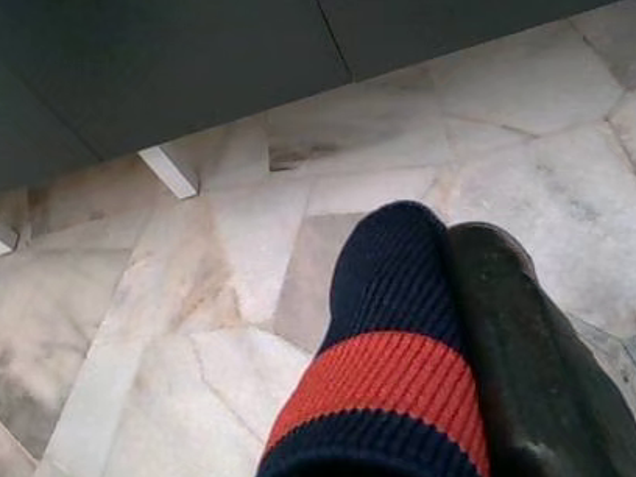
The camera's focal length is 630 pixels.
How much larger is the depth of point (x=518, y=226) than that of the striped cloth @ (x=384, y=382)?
approx. 78.7cm
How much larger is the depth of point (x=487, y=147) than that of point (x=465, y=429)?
approx. 87.5cm
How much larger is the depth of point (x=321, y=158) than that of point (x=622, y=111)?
approx. 17.5cm
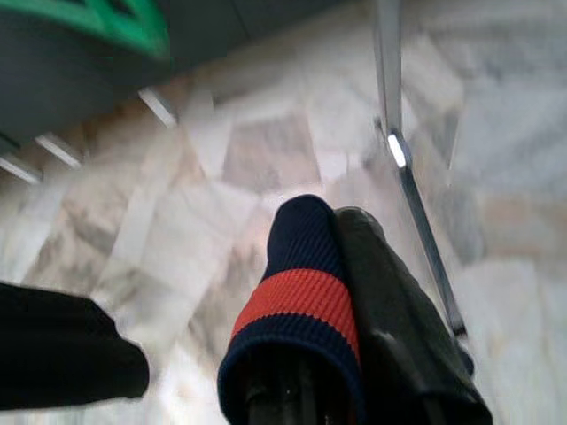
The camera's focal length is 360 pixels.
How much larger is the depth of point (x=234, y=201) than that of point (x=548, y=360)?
approx. 36.0cm
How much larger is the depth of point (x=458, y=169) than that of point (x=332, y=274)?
approx. 73.6cm
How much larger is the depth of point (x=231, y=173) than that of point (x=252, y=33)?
approx. 13.3cm
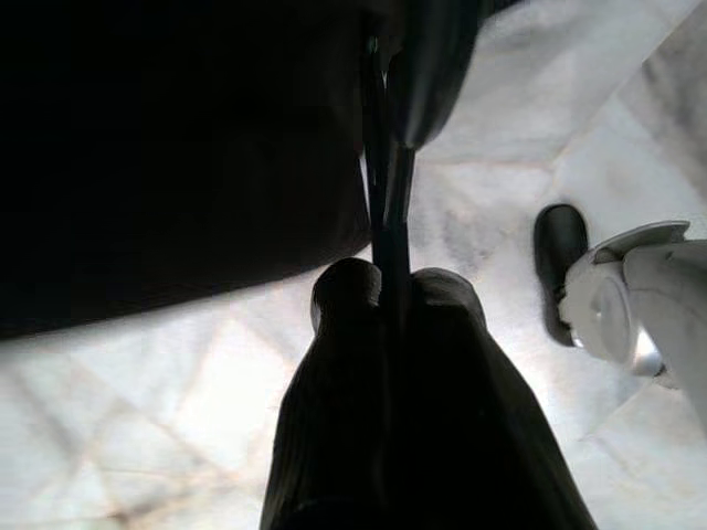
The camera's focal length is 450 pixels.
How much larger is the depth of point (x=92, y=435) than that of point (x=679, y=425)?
approx. 17.5cm
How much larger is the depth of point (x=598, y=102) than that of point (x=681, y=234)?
approx. 28.5cm
